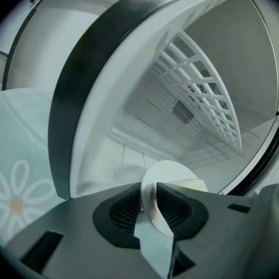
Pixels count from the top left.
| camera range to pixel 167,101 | 22.8 cm |
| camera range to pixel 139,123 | 25.5 cm |
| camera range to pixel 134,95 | 21.4 cm |
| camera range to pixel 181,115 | 25.4 cm |
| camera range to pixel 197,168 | 28.1 cm |
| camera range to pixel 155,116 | 24.9 cm |
